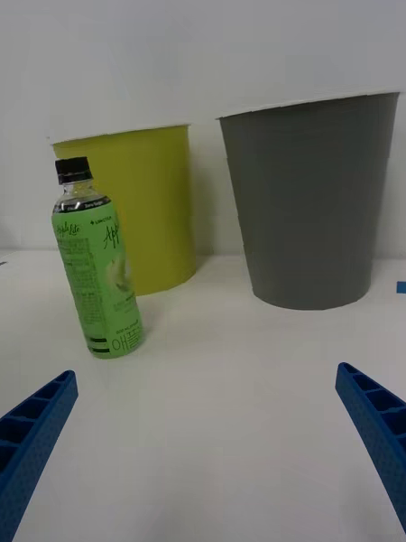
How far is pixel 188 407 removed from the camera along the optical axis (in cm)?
30.2

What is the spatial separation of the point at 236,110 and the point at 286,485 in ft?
1.633

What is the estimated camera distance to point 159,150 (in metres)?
0.457

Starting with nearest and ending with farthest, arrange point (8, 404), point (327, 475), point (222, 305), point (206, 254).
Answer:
1. point (327, 475)
2. point (8, 404)
3. point (222, 305)
4. point (206, 254)

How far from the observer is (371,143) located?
1.157 feet

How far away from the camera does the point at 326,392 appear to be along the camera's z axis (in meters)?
0.296

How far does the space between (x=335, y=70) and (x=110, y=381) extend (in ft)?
1.571

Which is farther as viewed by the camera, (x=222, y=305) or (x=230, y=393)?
(x=222, y=305)

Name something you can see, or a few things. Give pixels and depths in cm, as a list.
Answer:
- gray bin (311, 200): 37.0 cm
- light green bin (143, 205): 47.8 cm
- bright green plastic bottle (94, 262): 34.0 cm

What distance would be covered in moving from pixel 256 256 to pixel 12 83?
0.634 m

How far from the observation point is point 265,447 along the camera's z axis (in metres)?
0.253

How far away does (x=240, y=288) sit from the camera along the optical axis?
1.686 ft

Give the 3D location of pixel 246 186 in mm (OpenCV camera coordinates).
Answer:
(50, -96, 403)

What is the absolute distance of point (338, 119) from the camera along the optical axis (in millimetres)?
331

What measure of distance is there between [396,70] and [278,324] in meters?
0.357

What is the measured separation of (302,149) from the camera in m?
0.347

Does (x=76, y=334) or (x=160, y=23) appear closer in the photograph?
(x=76, y=334)

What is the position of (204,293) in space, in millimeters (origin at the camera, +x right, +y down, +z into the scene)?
(2, 32, 516)
